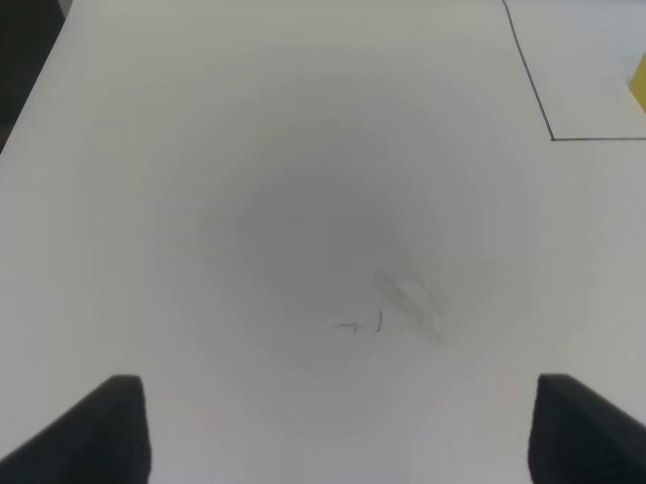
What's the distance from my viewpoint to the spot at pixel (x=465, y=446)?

Around 35.7 cm

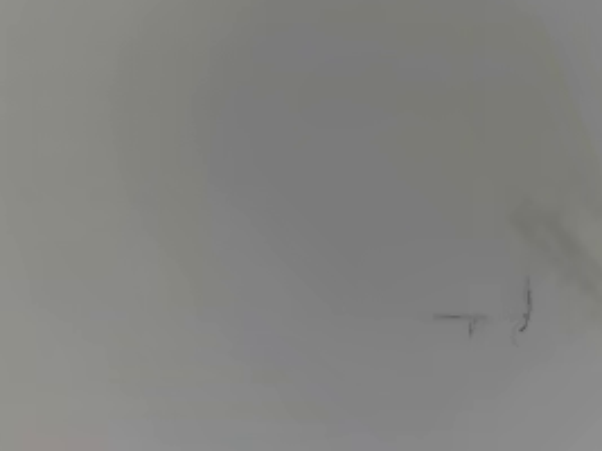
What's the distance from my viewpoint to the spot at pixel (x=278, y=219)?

Around 43.1 cm

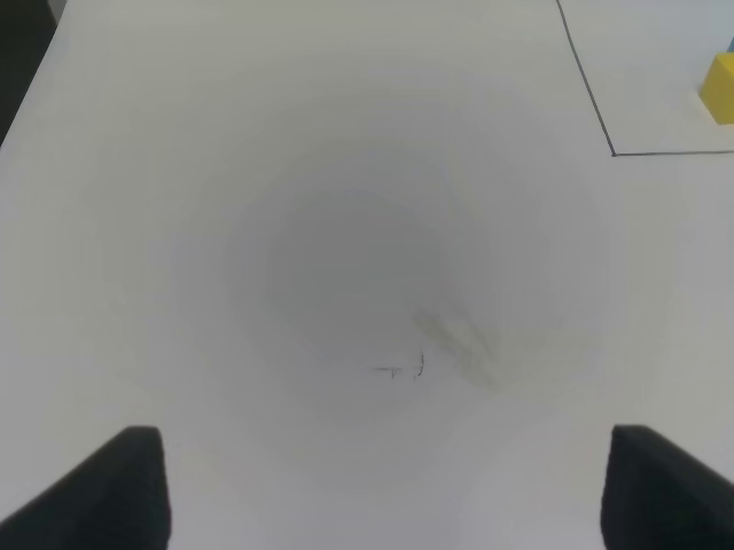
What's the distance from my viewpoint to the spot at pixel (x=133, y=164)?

Around 51.5 cm

